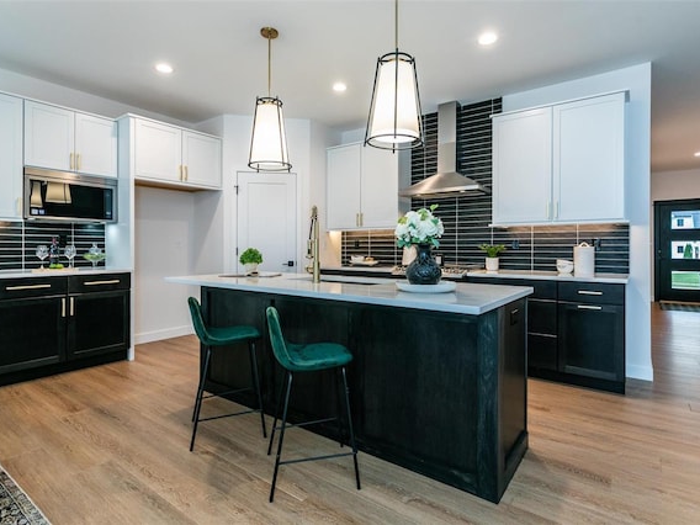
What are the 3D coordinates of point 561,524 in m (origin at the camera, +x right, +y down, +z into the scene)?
(0.91, 1.13, 1.76)

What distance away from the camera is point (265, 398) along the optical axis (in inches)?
117

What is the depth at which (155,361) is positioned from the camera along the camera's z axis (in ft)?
14.5

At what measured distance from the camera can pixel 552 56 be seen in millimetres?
3527

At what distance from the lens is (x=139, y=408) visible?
3154 millimetres

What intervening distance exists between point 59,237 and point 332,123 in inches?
135

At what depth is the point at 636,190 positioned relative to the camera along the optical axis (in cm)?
371

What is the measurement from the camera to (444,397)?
2.08 m

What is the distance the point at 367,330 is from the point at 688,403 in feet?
8.80

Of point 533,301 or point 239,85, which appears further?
point 239,85

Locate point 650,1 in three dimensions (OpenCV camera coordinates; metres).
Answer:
(2.01, -1.75, 2.72)

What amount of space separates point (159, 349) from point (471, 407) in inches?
159

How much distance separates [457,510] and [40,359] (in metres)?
3.82

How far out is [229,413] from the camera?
3062mm

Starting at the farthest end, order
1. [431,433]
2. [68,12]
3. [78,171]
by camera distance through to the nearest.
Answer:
[78,171]
[68,12]
[431,433]

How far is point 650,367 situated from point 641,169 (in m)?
1.79

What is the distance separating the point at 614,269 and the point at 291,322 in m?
3.10

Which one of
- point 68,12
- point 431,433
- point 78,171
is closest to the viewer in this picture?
point 431,433

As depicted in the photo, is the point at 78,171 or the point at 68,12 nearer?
the point at 68,12

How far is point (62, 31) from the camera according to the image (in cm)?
332

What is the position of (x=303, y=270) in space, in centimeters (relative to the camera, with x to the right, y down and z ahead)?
(-61, 11, 557)

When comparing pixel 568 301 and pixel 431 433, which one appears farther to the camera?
pixel 568 301

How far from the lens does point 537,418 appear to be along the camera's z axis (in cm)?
288
